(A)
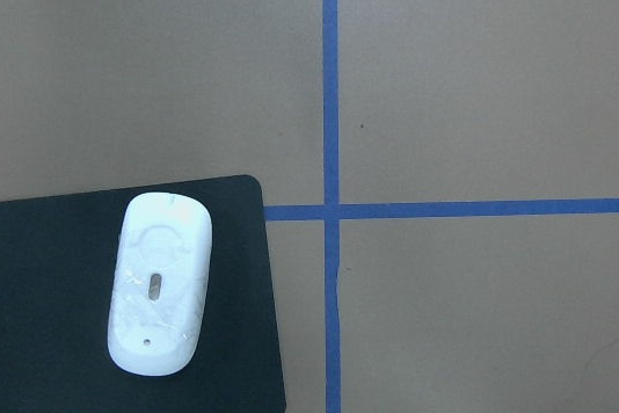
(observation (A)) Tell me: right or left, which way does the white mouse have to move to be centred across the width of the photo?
Right.

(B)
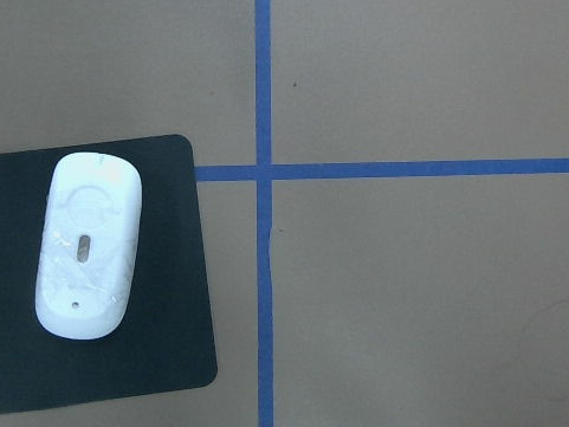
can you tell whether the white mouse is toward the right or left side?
Left.

